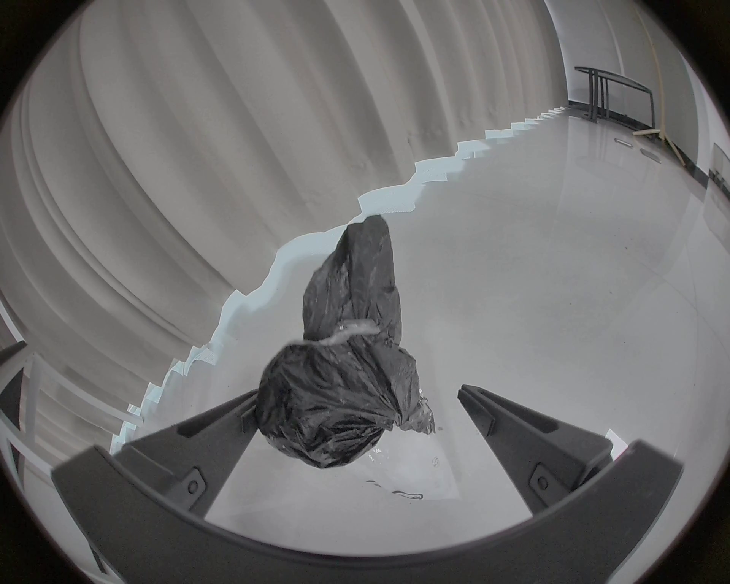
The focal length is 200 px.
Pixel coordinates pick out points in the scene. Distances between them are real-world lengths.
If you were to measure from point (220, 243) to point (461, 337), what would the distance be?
41.4 centimetres

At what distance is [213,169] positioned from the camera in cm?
27.6

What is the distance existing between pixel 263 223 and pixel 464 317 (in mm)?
434

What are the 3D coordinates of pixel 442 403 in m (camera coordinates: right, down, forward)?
(0.078, 0.111, 0.173)

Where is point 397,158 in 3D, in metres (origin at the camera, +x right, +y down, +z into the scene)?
(0.073, -0.300, 0.386)

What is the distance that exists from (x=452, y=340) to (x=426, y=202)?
0.340 meters

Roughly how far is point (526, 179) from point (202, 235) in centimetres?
69.9

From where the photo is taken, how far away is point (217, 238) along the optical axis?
11.83 inches

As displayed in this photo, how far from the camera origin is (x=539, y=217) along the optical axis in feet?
0.869

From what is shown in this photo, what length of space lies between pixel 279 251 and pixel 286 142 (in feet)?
0.837

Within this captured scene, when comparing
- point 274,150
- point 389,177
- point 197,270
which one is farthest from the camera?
point 389,177

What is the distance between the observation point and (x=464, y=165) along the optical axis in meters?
0.488

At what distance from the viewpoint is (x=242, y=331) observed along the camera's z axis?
1.232 feet

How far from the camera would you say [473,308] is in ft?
0.733

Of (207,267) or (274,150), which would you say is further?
(207,267)

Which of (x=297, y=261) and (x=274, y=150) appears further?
(x=297, y=261)

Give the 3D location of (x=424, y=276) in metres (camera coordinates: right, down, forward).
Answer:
(0.090, -0.024, 0.287)

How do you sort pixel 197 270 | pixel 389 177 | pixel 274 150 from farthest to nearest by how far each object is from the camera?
pixel 389 177 > pixel 197 270 > pixel 274 150

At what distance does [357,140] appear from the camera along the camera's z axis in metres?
0.369

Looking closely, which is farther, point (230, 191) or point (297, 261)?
point (297, 261)

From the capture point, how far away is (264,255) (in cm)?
39.7

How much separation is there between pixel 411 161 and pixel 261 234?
1.284ft

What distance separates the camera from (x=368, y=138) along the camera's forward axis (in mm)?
362
